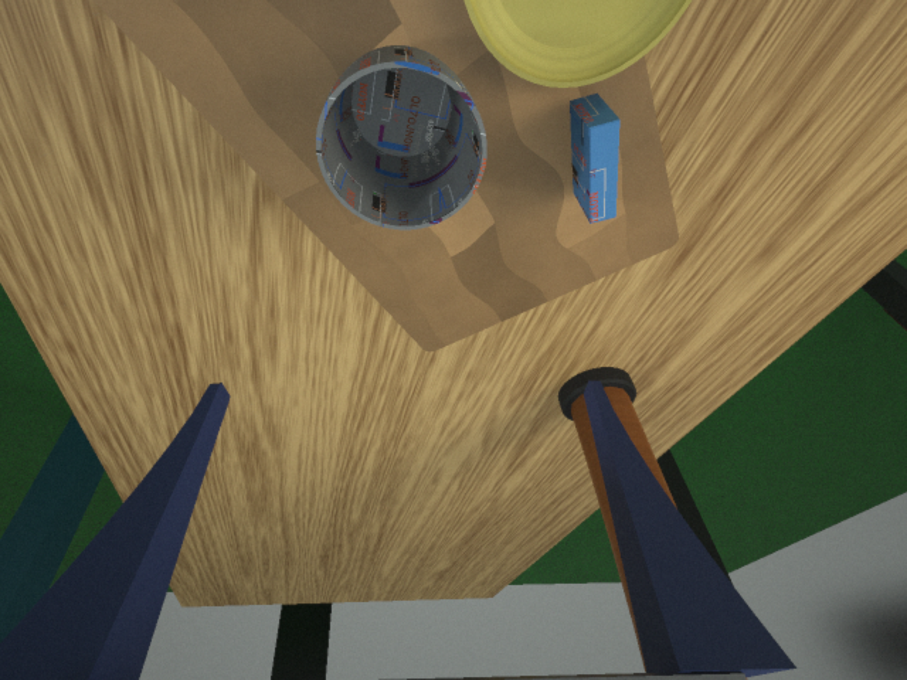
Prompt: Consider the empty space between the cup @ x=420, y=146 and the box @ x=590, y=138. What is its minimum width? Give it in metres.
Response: 0.068

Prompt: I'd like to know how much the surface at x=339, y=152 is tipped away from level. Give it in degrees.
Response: 82

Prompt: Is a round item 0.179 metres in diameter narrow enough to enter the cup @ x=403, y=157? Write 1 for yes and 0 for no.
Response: 0

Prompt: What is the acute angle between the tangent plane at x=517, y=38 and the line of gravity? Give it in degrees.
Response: 66

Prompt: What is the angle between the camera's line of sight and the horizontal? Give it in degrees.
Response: 43

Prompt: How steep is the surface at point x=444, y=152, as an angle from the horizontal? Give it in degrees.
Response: 74

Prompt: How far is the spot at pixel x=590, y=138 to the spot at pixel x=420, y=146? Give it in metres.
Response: 0.111

